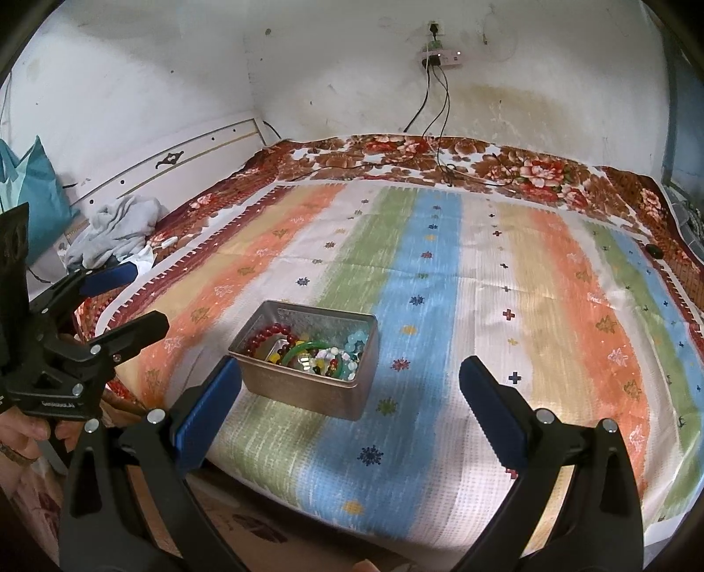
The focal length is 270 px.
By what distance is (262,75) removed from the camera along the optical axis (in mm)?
1063

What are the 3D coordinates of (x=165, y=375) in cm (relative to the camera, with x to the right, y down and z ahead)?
(-26.2, 12.7, 29.7)

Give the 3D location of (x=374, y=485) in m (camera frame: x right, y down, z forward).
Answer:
(0.020, 0.182, 0.195)

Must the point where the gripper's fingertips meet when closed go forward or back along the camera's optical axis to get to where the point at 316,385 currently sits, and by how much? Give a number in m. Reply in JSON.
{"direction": "forward", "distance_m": 0.097}

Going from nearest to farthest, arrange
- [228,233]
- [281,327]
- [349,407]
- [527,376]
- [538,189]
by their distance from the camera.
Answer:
[349,407]
[527,376]
[281,327]
[228,233]
[538,189]

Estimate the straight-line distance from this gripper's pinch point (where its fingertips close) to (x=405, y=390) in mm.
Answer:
173

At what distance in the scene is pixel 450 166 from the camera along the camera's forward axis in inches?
34.27

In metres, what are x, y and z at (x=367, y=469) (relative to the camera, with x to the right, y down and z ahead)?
(0.014, 0.170, 0.207)

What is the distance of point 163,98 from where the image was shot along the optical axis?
2.342 feet

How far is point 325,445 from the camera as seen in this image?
0.231m

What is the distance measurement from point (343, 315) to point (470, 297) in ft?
0.687

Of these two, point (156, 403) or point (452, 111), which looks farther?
point (452, 111)

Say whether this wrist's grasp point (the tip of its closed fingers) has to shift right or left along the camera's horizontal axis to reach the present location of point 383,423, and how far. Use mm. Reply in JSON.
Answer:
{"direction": "right", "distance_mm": 30}

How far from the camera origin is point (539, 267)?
41.4 cm

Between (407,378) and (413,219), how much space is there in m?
0.401

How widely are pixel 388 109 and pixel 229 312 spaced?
3.567 feet

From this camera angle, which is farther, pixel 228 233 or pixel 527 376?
pixel 228 233

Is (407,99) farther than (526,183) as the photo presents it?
Yes

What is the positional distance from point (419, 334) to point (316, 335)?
0.132 meters

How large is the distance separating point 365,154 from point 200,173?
0.709 meters

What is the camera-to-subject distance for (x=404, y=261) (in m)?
0.467

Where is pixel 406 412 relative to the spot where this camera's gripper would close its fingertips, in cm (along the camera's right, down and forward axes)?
(5.4, 9.5, 12.1)

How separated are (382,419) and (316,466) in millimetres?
82

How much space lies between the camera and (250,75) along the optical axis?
42.22 inches

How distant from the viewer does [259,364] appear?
0.789 feet

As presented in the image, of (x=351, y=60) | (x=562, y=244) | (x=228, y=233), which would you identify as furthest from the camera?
(x=351, y=60)

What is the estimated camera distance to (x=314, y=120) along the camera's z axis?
1.164m
